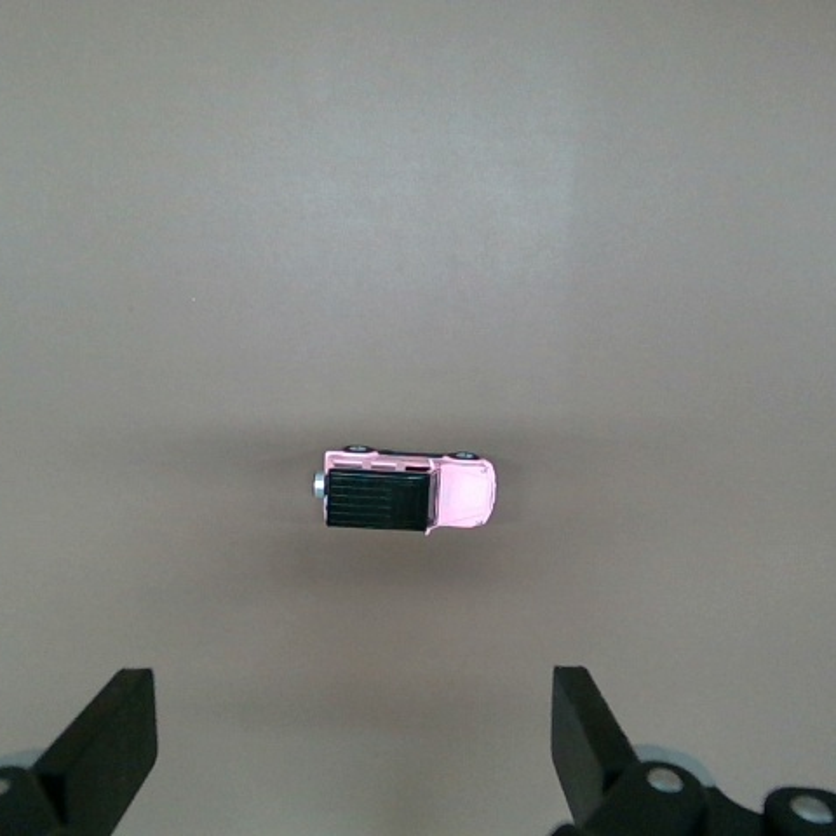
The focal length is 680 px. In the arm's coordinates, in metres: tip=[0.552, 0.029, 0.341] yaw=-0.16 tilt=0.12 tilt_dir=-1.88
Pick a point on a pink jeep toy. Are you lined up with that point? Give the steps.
Pink jeep toy: pixel (370, 488)
Going straight down, the gripper lands at: (391, 413)
Gap right in the image ≈ -0.014 m
Gap up in the image ≈ -0.041 m
Image right, in the arm's axes = (cos(yaw), sin(yaw)) = (cos(-0.16), sin(-0.16)) = (0.987, -0.159)
Image up, in the arm's axes = (-sin(yaw), cos(yaw)) = (0.159, 0.987)
Move = gap right × image right + gap up × image up = -0.014 × (0.987, -0.159) + (-0.041) × (0.159, 0.987) = (-0.020, -0.038) m
Target = tip + move = (0.552, 0.029) + (-0.020, -0.038) = (0.532, -0.009) m
Distance to move = √((-0.020)² + (-0.038)²) = 0.043 m
Lined up (within 0.02 m)? 0.043 ≥ 0.02, so no
